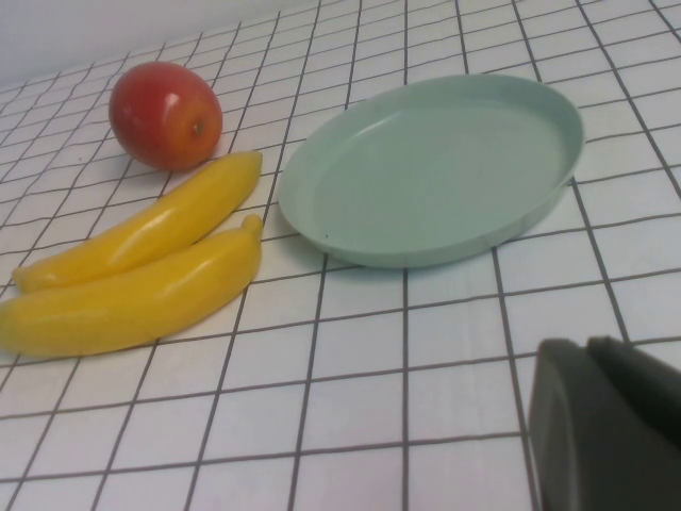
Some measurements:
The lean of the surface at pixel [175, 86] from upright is 42°.
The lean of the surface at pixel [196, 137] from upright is 9°.
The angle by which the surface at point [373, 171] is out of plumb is 89°.
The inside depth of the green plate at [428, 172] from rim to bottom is 0.015 m.
